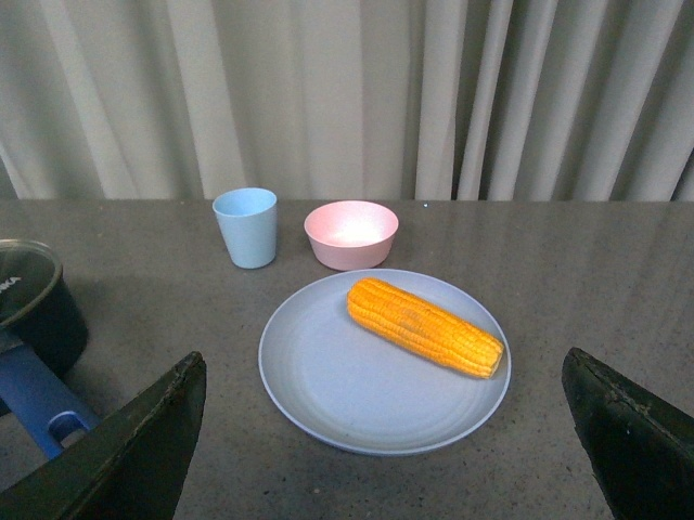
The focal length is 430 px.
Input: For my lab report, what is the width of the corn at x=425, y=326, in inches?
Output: 1.9
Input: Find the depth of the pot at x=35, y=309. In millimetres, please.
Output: 366
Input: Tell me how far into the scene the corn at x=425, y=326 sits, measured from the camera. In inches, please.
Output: 15.3
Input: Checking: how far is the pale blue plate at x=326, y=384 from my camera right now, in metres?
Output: 0.386
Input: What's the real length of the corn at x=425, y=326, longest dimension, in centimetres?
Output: 15.5
